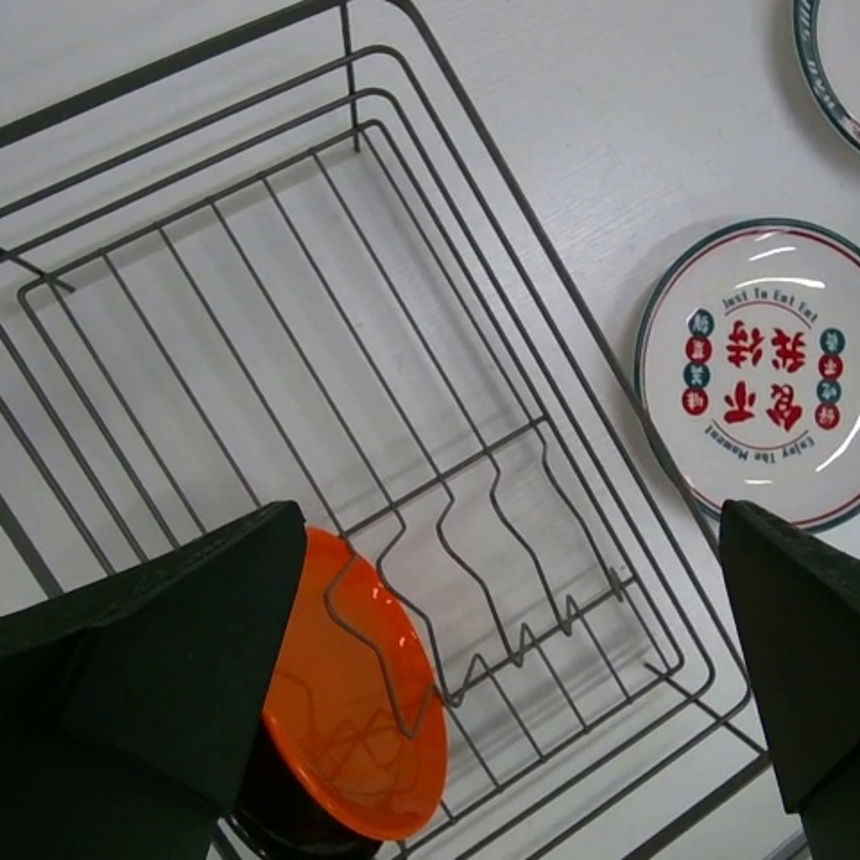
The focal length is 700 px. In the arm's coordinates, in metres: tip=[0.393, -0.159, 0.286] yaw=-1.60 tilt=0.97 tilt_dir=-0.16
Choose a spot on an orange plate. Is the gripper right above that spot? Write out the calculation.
Orange plate: pixel (398, 787)
Going straight down, the gripper lands at: (437, 499)
Gap right in the picture ~ -0.021 m
Gap up in the picture ~ -0.128 m
Picture right, in the arm's axes = (cos(yaw), sin(yaw)) = (cos(-1.60), sin(-1.60)) = (-0.029, -1.000)
Picture up, in the arm's axes = (-sin(yaw), cos(yaw)) = (1.000, -0.029)
Move = gap right * picture right + gap up * picture up = -0.021 * (-0.029, -1.000) + (-0.128) * (1.000, -0.029) = (-0.127, 0.025) m
Goal = tip + move = (0.393, -0.159) + (-0.127, 0.025) = (0.266, -0.134) m
Distance to move = sqrt((-0.127)**2 + 0.025**2) = 0.129 m
Lined up (within 0.02 m)? 0.129 >= 0.02, so no
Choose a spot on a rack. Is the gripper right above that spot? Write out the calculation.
Rack: pixel (296, 287)
Going straight down, the gripper lands at: (437, 499)
Gap right in the picture ~ -0.081 m
Gap up in the picture ~ 0.121 m
Picture right, in the arm's axes = (cos(yaw), sin(yaw)) = (cos(-1.60), sin(-1.60)) = (-0.029, -1.000)
Picture up, in the arm's axes = (-sin(yaw), cos(yaw)) = (1.000, -0.029)
Move = gap right * picture right + gap up * picture up = -0.081 * (-0.029, -1.000) + 0.121 * (1.000, -0.029) = (0.123, 0.077) m
Goal = tip + move = (0.393, -0.159) + (0.123, 0.077) = (0.516, -0.082) m
Distance to move = sqrt(0.123**2 + 0.077**2) = 0.145 m
Lined up (within 0.02 m)? 0.145 >= 0.02, so no
